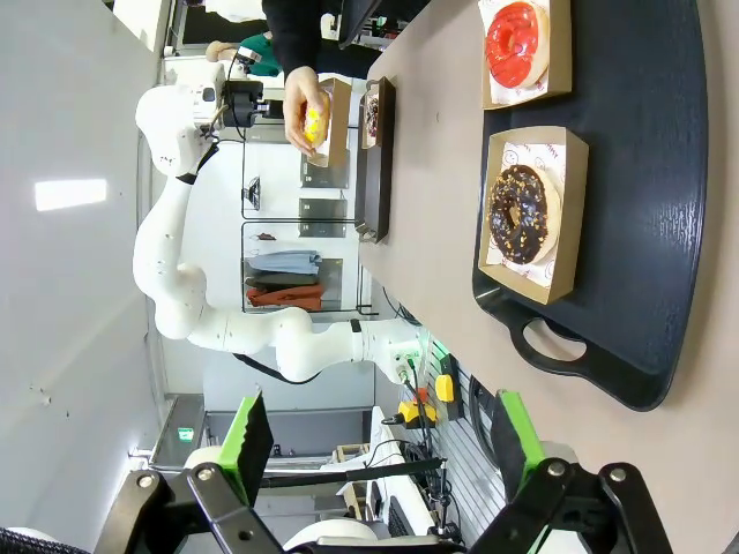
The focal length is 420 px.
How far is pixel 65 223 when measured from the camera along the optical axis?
96.27 inches

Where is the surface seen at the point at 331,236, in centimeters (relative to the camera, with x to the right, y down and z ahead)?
(-43.8, -57.9, 477.4)

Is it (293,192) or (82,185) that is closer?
(82,185)

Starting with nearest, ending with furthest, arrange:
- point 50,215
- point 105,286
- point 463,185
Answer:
point 463,185, point 50,215, point 105,286

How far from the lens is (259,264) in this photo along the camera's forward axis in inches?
183.23

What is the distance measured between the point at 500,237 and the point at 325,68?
311.8cm

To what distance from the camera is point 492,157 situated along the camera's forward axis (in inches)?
16.15

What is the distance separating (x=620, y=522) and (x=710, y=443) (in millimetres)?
201

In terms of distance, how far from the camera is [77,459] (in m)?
2.339

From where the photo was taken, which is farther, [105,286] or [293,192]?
[293,192]

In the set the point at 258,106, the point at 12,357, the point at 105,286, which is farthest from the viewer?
the point at 105,286

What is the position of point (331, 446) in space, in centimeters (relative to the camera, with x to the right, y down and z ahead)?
(-45.7, 191.0, 476.3)

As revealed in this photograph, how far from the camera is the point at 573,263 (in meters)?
0.325

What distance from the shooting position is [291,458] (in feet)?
15.284

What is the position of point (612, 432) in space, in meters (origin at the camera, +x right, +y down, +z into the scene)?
(0.194, 0.117, 0.282)

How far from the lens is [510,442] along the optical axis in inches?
4.32

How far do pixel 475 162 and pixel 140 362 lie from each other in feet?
14.267

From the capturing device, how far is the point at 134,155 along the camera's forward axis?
12.393ft

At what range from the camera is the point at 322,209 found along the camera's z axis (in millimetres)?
4722

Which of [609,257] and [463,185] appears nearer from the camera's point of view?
[609,257]

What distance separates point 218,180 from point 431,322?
14.269 feet

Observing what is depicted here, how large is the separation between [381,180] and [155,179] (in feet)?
13.780

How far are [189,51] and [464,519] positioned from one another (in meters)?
5.376
